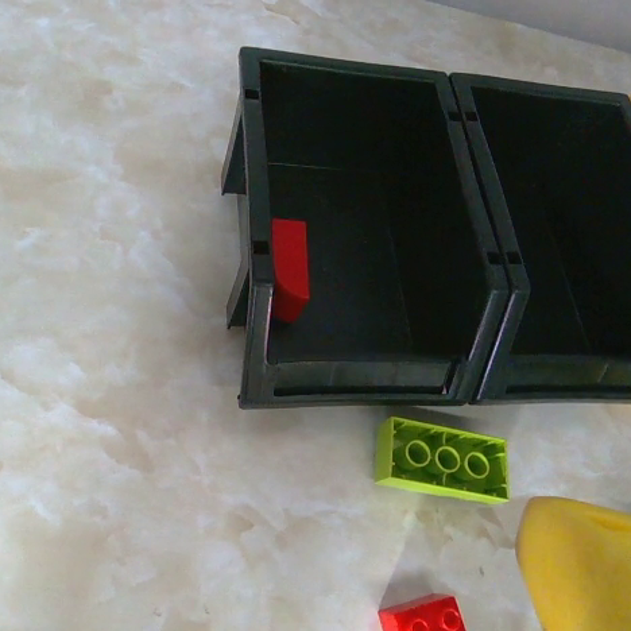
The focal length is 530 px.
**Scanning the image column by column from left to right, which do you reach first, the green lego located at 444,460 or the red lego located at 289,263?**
the red lego

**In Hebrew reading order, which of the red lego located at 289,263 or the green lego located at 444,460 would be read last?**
the red lego

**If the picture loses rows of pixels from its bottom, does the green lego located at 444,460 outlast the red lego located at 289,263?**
no

